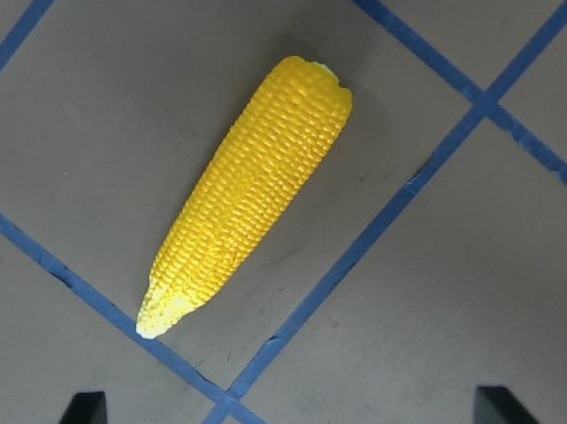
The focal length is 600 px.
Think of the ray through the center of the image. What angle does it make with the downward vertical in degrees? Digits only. 9
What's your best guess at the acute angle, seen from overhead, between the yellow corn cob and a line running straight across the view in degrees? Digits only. 55
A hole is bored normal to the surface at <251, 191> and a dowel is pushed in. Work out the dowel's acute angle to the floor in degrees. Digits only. 87
